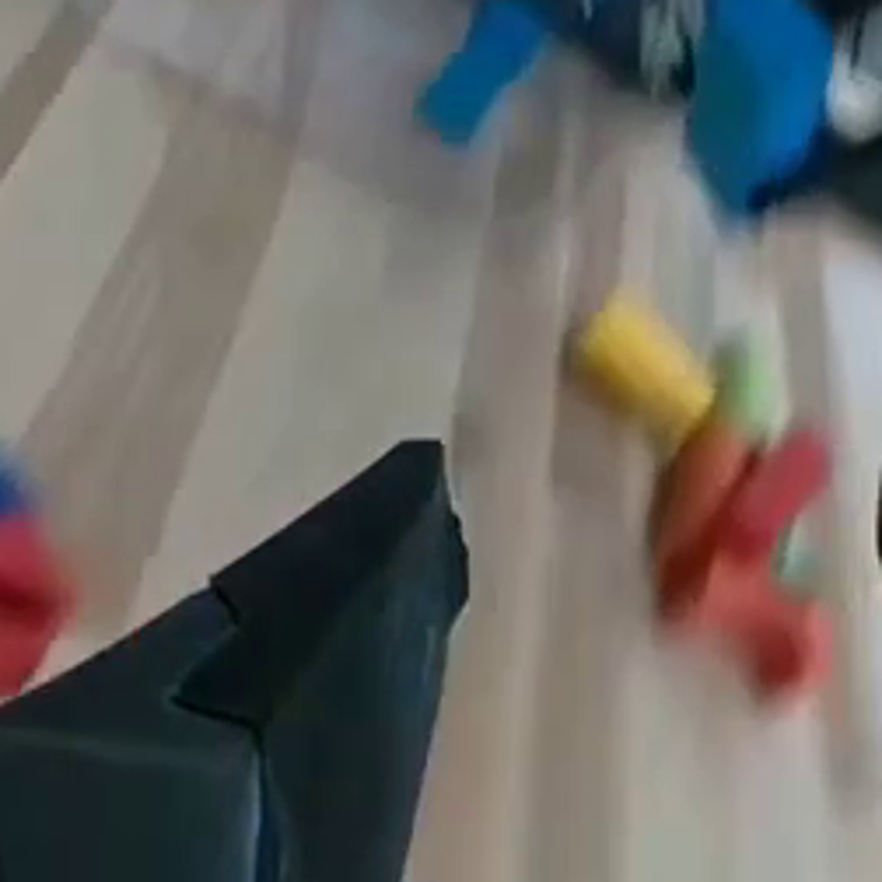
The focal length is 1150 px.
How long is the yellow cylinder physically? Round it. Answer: approximately 7 cm
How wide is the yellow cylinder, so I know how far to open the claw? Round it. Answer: approximately 4 cm
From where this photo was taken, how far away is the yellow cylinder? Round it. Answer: approximately 48 cm
